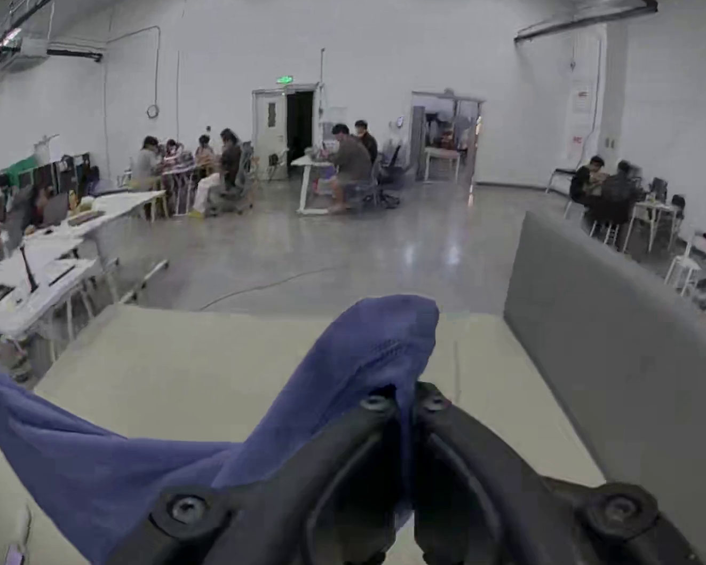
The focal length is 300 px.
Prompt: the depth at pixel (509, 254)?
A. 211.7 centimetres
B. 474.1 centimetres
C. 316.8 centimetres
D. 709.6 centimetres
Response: C.

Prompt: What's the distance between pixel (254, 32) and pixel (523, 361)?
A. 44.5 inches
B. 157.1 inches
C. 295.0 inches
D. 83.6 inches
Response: C.

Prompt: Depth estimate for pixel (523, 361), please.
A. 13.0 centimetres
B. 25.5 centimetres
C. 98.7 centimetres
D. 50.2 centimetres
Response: C.

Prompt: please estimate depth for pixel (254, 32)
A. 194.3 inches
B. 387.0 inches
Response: A.

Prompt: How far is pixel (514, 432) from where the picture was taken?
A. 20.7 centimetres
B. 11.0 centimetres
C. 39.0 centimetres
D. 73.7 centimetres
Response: D.

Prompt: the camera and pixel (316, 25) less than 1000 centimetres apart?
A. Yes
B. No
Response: A.

